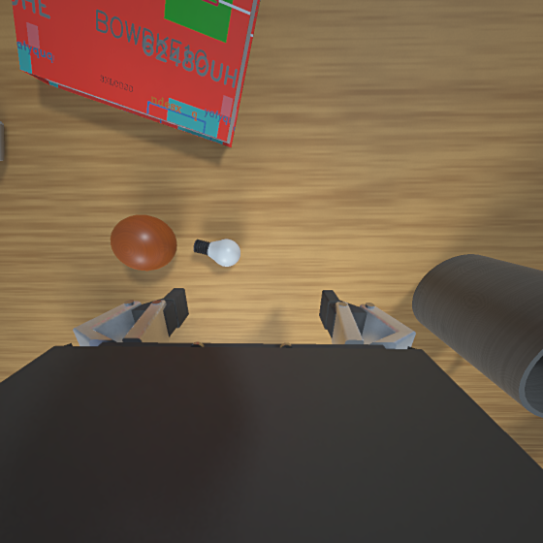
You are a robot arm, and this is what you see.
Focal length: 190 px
Let me know the depth of the bulb at column 219, row 251.
A. 47 cm
B. 26 cm
C. 84 cm
D. 15 cm
D.
Let me know the depth of the mug at column 489, row 320.
A. 20 cm
B. 7 cm
C. 12 cm
C.
Let me know the depth of the ball at column 143, row 242.
A. 6 cm
B. 13 cm
B.
Let me know the depth of point column 413, row 281.
A. 36 cm
B. 74 cm
C. 18 cm
D. 152 cm
C.
Let me know the depth of point column 412, row 0.
A. 11 cm
B. 3 cm
C. 1 cm
D. 5 cm
A.
Let me know the depth of point column 521, row 228.
A. 16 cm
B. 30 cm
C. 107 cm
D. 57 cm
A.
Along the viewing direction, how far away is point column 146, row 279?
A. 36 cm
B. 18 cm
C. 70 cm
B.
